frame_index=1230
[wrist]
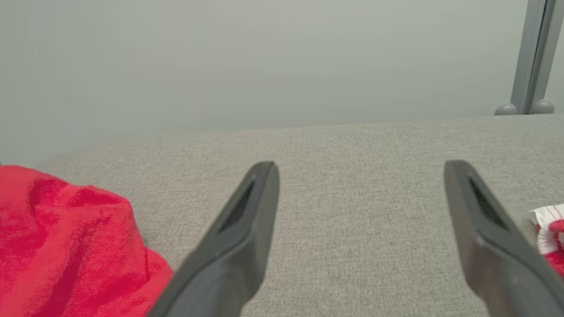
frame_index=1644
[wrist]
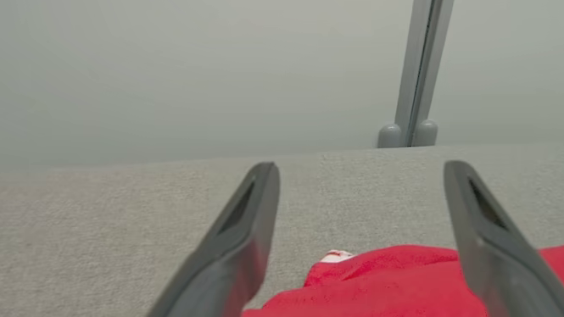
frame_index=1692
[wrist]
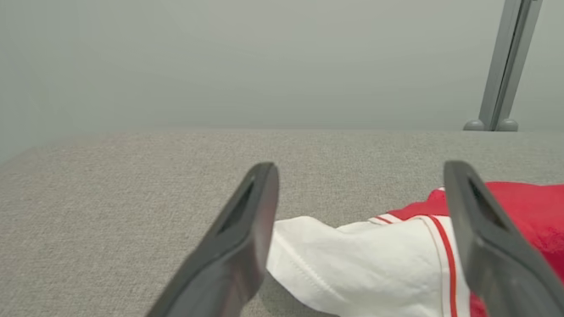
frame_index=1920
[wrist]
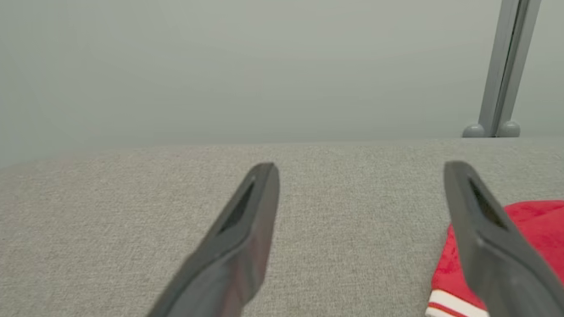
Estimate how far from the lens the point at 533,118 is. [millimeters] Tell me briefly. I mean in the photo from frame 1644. Estimated at 711 mm.
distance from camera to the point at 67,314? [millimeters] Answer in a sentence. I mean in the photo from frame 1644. It's about 247 mm away.
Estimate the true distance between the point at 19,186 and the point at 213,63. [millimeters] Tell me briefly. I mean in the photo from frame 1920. Around 350 mm, point to point.
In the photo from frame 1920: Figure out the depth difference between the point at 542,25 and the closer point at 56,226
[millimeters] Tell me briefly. Something like 262 mm.
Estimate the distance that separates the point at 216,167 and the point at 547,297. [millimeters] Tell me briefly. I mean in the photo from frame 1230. approx 342 mm
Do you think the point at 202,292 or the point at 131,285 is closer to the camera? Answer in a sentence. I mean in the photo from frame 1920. It's the point at 202,292.
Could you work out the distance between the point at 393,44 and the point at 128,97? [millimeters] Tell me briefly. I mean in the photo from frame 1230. Around 460 mm.
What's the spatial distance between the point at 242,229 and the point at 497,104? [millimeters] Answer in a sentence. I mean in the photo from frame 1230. I get 722 mm.
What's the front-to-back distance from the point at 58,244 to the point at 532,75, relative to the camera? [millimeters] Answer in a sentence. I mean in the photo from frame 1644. That's about 366 mm.
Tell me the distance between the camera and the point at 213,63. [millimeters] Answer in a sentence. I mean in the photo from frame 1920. It's about 695 mm away.
